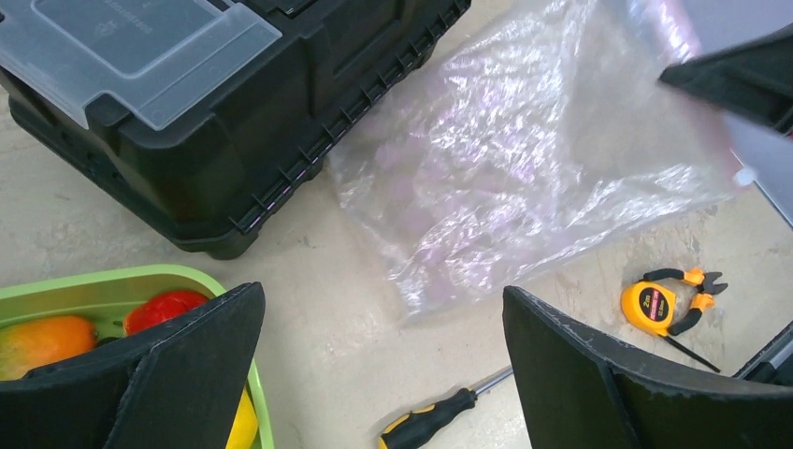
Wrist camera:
Does the orange-green fruit at 39,341 appear on the left or right relative to the tool tip?
1) right
2) left

2

Gripper needs to go left or right to reach the lime-green tray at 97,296?
1) left
2) right

1

In gripper-forward terms, how far away is the orange-green fruit at 39,341 from the tips?
1) 6 centimeters
2) 3 centimeters

1

Compute the distance along the gripper's forward axis from the finger tips to the lime-green tray.
1) 26 centimeters
2) 6 centimeters
3) 9 centimeters
4) 16 centimeters

3

